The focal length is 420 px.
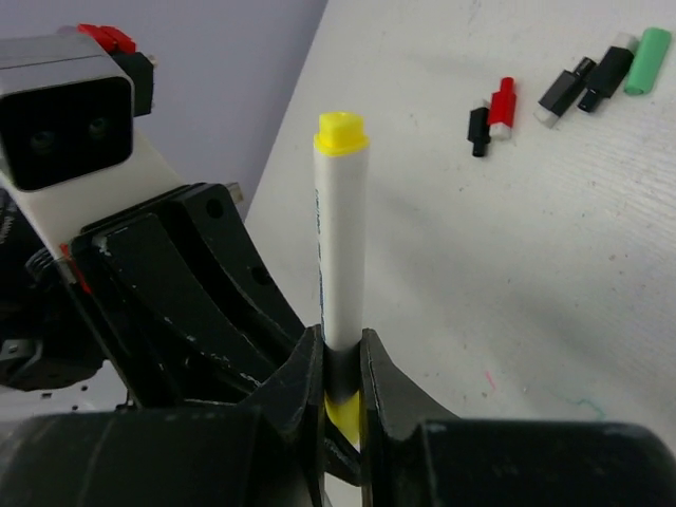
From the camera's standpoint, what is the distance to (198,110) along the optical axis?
59.2cm

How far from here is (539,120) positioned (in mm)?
256

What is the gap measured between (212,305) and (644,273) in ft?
0.660

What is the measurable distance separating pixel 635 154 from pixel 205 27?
1.758 feet

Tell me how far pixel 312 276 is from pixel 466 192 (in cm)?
21.2

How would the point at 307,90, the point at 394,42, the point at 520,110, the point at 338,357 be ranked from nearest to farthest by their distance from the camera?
the point at 338,357 → the point at 520,110 → the point at 394,42 → the point at 307,90

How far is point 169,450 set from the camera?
32 millimetres

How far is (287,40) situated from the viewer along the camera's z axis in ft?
1.951

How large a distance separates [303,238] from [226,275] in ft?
1.101

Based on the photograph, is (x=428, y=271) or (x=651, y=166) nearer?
(x=651, y=166)

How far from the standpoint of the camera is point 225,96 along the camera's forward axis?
0.598m

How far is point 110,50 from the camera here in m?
0.142

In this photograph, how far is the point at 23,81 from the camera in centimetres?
11.7

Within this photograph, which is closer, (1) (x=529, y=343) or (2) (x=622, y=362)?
(2) (x=622, y=362)

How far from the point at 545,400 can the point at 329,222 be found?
0.198 metres

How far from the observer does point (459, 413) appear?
273 millimetres

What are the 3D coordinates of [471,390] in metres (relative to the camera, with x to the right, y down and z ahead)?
(0.081, 0.085, 0.269)

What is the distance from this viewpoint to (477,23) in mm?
321

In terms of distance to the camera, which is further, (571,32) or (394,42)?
(394,42)

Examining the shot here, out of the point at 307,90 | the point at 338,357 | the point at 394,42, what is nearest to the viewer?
the point at 338,357

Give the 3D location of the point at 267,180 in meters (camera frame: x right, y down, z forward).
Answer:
(-0.116, -0.118, 0.614)

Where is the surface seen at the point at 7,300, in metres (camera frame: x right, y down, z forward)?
(-0.156, 0.019, 0.189)

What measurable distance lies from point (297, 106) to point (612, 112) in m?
0.431
